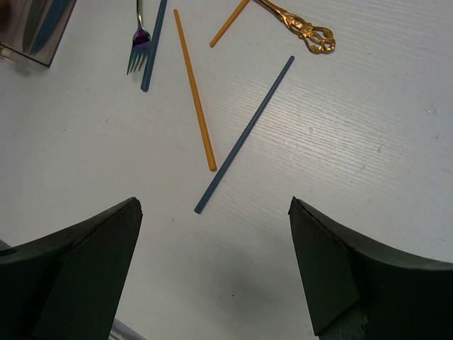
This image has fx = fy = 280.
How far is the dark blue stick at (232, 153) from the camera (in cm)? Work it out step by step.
Actual size ≈ 18.8 cm
Endpoints: (196, 212), (294, 56)
Size in the image = sqrt((294 - 196)^2 + (212 - 56)^2) = 184 px
Depth = focal length * actual size / size in the image = 280 * 18.8 / 184 = 28.6 cm
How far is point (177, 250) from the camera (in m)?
0.30
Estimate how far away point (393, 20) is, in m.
0.26
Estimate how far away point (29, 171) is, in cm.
35.7
